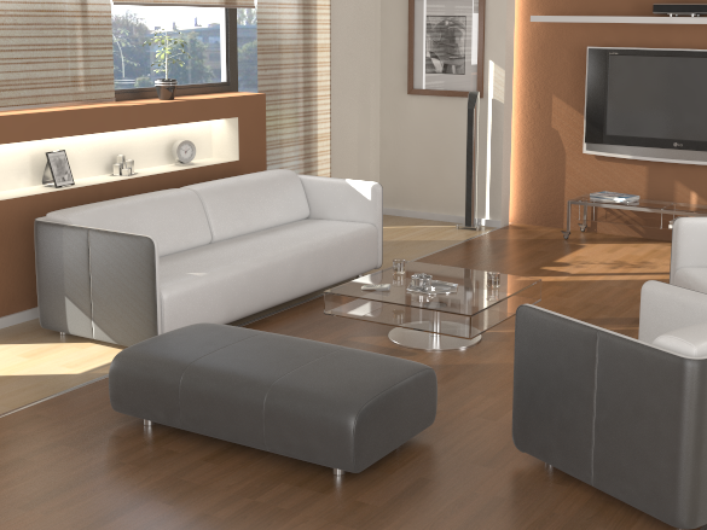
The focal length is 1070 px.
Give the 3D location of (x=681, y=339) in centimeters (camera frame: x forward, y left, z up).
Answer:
(363, -112, -26)

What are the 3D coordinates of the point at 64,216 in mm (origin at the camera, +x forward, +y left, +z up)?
(5916, 1565, 266)

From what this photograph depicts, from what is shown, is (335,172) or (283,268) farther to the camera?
(335,172)

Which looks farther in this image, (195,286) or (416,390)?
(195,286)

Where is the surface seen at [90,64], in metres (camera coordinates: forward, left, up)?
(6.67, 1.62, 1.24)

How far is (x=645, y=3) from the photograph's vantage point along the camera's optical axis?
8.37 meters

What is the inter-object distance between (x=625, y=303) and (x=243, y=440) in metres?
3.23

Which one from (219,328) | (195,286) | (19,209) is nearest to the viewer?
(219,328)

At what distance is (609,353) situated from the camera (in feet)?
12.6

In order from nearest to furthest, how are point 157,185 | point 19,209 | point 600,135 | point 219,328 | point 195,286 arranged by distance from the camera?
point 219,328, point 195,286, point 19,209, point 157,185, point 600,135

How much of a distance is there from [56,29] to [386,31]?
146 inches

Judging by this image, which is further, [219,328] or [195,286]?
[195,286]

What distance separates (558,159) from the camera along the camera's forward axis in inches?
356

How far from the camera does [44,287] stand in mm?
6003

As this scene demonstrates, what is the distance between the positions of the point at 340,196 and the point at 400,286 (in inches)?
65.1

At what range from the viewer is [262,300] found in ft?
20.7

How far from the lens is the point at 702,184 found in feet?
27.6

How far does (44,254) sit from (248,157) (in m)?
2.32

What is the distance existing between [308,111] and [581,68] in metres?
2.30

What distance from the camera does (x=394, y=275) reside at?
244 inches

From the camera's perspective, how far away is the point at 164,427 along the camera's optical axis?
476 cm

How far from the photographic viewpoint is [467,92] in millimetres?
9079

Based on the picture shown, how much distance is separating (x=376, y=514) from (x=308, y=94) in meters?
5.26
